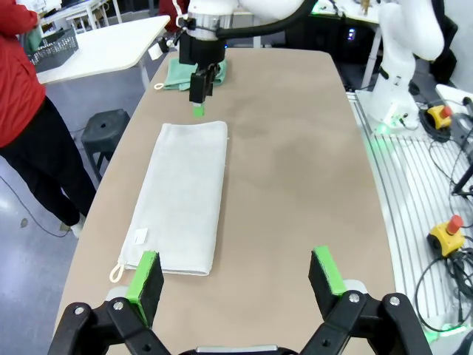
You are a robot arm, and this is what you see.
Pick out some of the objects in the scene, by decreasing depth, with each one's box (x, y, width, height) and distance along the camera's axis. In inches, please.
- dark gray stool: [81, 109, 49, 73]; 54.4 in
- white table: [38, 16, 131, 73]; 40.7 in
- gray plastic basket: [27, 29, 51, 43]; 37.5 in
- white table: [436, 84, 37, 30]; 34.8 in
- green towel: [163, 58, 64, 33]; 30.6 in
- white towel: [110, 121, 118, 161]; 19.8 in

